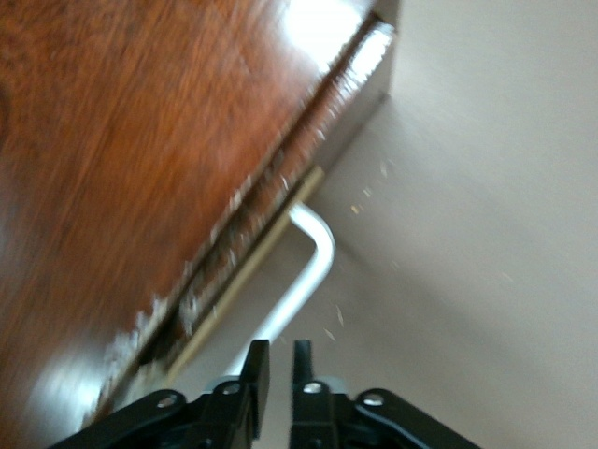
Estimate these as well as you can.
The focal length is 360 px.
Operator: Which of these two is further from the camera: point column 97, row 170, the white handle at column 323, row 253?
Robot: white handle at column 323, row 253
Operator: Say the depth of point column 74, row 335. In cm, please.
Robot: 15.1
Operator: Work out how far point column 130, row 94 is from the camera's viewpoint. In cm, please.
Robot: 12.8
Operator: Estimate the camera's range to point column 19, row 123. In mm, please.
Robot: 139
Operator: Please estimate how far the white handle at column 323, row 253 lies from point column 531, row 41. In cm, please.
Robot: 24.9
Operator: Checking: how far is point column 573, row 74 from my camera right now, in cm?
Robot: 27.6
